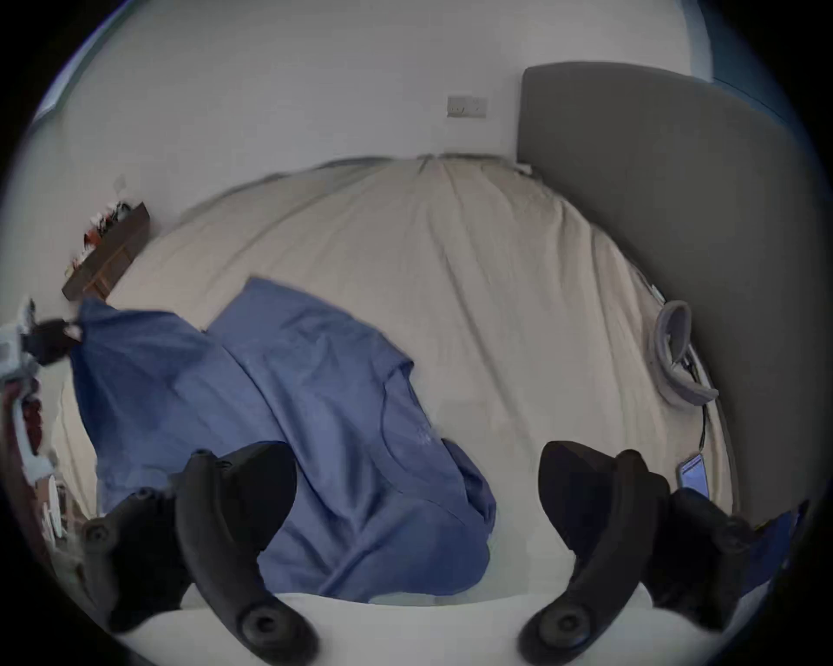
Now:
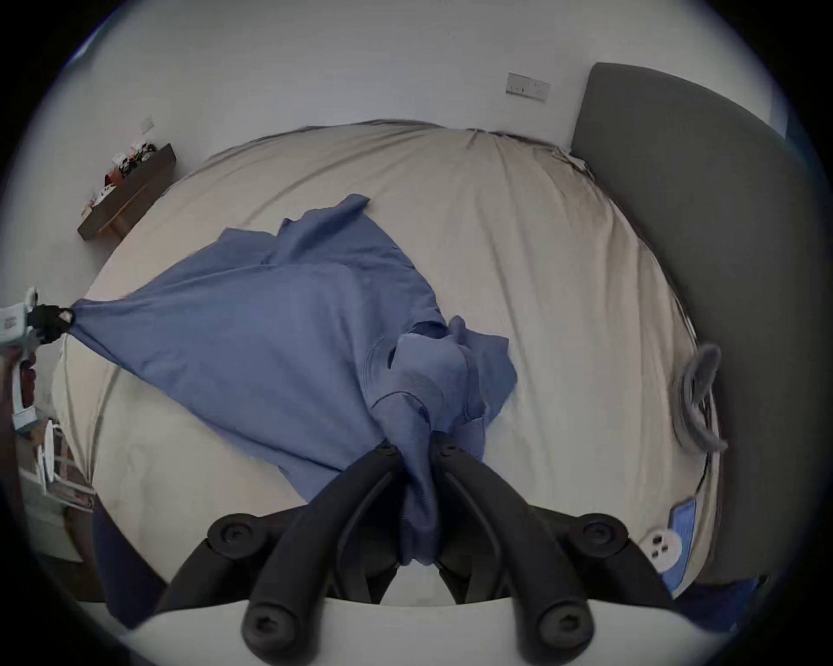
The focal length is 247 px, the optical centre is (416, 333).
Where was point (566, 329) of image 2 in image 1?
[525, 320]
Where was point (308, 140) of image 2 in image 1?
[271, 190]
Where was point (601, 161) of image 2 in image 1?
[545, 160]
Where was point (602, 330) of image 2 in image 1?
[562, 314]
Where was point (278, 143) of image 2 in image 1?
[243, 196]
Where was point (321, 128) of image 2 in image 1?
[282, 177]
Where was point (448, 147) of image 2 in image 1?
[399, 178]
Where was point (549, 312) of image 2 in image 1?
[505, 308]
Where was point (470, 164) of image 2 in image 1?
[421, 190]
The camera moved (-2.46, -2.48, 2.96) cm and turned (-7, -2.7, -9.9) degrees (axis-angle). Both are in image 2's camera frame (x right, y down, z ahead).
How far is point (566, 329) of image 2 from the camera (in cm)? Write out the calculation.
Match in image 1: (525, 320)
Lens distortion: too large to triangulate
Depth ≈ 29.1 cm
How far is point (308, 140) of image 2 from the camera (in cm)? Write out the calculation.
Match in image 1: (271, 190)
Lens distortion: too large to triangulate
Depth ≈ 72.3 cm
